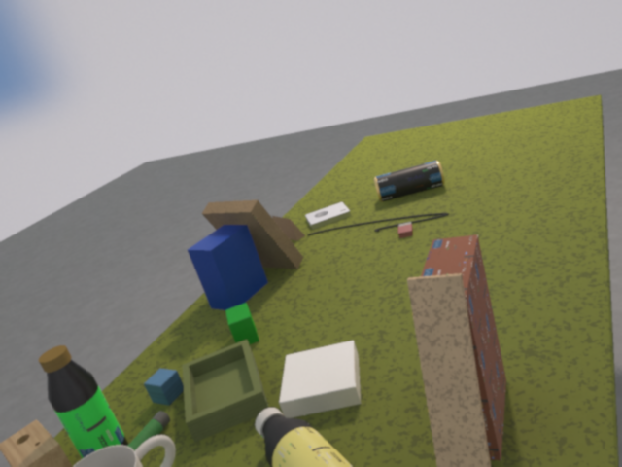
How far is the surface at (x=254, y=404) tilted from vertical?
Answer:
0 deg.
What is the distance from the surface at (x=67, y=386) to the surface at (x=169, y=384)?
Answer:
14.2 centimeters.
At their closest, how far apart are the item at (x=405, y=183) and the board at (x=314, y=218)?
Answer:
6.4 centimeters.
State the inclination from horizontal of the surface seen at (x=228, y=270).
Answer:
90 deg.
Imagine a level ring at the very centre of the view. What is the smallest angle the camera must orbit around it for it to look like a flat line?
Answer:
21 deg.
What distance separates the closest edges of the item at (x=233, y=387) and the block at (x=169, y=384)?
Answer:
0.6 centimeters.
